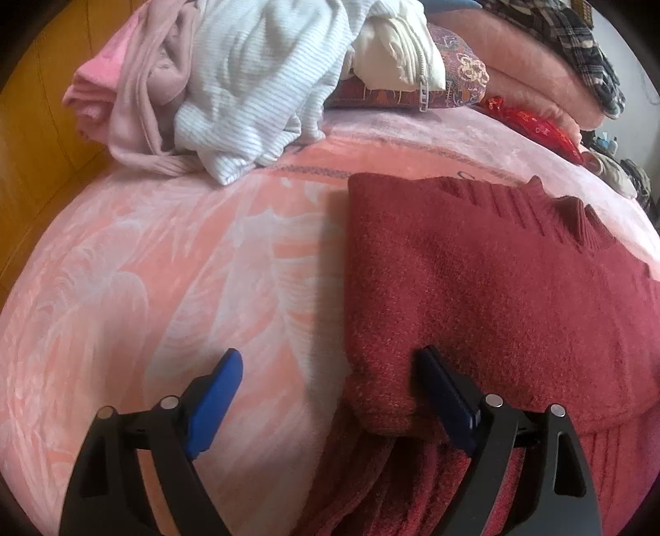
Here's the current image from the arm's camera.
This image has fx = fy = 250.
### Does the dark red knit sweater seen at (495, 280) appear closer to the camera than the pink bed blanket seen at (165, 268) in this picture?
Yes.

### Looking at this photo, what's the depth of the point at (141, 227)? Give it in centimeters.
20.5 cm.

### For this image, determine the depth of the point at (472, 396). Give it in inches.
2.8 in.

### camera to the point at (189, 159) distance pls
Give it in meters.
0.253 m.

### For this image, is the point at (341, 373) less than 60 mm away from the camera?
No.

